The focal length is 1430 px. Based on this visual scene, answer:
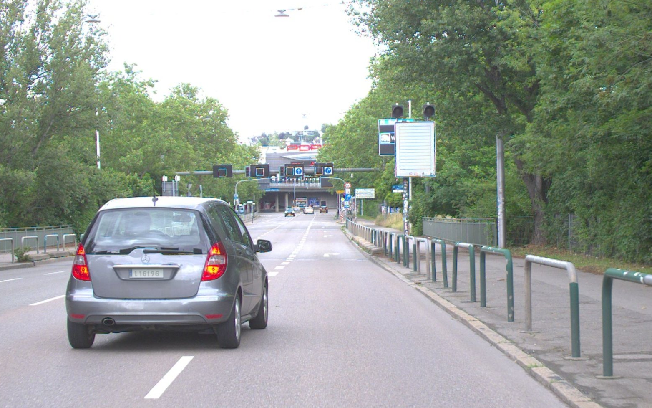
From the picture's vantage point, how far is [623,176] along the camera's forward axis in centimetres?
3497

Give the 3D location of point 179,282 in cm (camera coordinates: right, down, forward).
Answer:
(-138, 73, 1354)

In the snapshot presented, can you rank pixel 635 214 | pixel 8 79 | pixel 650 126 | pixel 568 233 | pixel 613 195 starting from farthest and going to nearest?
pixel 8 79 → pixel 568 233 → pixel 613 195 → pixel 635 214 → pixel 650 126

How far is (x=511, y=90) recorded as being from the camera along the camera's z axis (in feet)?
153

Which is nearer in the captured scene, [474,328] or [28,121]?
[474,328]

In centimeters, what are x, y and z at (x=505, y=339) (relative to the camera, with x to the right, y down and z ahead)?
(195, 146, 1555)

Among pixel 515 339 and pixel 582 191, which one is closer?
pixel 515 339

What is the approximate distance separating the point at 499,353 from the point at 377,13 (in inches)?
1487

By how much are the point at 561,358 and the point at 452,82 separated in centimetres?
3296

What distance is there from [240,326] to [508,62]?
30992mm

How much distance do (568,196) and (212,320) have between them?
115ft

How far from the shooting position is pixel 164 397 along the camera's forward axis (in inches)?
436

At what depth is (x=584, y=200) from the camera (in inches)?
1604

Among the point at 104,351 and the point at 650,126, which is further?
the point at 650,126

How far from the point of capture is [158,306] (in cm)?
1356

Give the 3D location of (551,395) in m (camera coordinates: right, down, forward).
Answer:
(1.77, 1.49, 11.19)

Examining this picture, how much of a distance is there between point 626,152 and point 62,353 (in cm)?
2107

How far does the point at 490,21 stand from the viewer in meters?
43.9

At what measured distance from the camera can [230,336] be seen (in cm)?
1367

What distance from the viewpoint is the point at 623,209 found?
3689cm

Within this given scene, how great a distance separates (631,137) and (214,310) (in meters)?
19.2

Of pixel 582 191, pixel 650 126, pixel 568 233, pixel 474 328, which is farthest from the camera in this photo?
pixel 568 233

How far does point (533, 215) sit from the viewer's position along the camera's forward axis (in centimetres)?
5251
